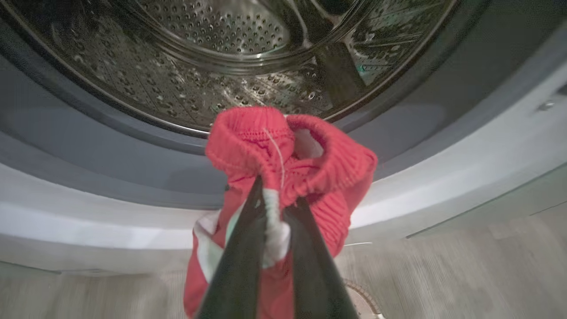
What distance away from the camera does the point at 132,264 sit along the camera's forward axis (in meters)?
0.33

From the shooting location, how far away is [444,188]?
0.21 metres

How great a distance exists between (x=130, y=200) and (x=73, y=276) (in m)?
0.45

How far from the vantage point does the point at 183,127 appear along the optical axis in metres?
0.25

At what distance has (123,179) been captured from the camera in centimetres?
17.1

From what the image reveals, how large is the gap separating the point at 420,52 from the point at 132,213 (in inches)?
11.78

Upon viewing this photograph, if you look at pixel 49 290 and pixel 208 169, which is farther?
pixel 49 290

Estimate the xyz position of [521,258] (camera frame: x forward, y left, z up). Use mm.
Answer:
(610, -726, -319)

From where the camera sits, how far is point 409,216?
0.798ft

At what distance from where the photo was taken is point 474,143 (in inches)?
6.09

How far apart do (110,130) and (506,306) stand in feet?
2.98

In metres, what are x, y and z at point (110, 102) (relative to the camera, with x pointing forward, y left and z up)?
(0.197, 0.157, 0.046)

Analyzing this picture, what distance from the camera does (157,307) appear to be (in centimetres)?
41.6

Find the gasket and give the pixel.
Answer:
(111, 151)

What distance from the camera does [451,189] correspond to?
0.694ft

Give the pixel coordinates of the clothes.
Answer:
[328,168]

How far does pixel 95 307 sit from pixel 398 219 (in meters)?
0.57

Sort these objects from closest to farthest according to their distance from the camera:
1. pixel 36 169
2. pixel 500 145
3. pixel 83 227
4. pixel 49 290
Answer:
pixel 36 169 → pixel 500 145 → pixel 83 227 → pixel 49 290

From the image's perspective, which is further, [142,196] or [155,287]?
[155,287]
